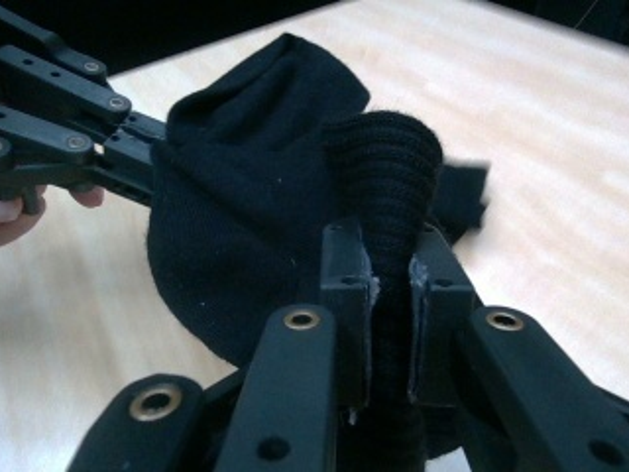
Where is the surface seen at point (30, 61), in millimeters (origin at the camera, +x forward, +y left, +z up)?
(177, 114, 70)

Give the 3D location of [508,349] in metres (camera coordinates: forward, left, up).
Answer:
(0.064, -0.030, -0.017)

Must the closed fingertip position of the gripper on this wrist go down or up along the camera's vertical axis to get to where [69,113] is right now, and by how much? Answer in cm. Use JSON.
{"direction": "up", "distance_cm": 5.9}

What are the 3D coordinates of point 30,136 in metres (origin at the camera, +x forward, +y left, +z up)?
(0.157, 0.102, 0.036)

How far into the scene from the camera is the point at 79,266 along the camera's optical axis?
0.941ft

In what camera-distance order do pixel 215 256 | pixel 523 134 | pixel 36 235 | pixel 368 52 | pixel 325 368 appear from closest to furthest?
1. pixel 325 368
2. pixel 215 256
3. pixel 36 235
4. pixel 523 134
5. pixel 368 52

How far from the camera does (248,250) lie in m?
0.141

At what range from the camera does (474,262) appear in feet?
0.836

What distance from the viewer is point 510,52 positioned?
434 millimetres

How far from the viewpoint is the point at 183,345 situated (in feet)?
0.778

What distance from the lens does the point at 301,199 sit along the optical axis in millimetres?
140

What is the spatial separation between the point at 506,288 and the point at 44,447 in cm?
25.1

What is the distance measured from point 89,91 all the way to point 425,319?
169 millimetres

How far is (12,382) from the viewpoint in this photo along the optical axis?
0.234 m

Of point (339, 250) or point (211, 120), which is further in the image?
point (211, 120)

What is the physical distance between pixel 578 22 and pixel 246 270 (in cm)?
157.4

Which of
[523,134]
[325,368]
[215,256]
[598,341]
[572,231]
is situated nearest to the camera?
[325,368]

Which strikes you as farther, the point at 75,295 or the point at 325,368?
the point at 75,295

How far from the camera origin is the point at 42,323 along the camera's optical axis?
25.8 cm

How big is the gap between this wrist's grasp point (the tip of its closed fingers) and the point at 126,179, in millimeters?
114

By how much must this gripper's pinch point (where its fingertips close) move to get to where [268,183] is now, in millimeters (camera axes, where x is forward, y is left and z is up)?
(34, 30, 26)

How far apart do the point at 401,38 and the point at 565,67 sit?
0.571 ft

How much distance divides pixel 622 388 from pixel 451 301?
7.14 inches

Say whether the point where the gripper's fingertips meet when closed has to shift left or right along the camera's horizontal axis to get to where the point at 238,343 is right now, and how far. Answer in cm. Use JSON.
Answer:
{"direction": "left", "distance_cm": 4.0}

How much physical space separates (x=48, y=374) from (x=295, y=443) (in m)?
0.239

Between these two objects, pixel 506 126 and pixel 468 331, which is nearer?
pixel 468 331

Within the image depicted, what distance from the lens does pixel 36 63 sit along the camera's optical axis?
0.176 metres
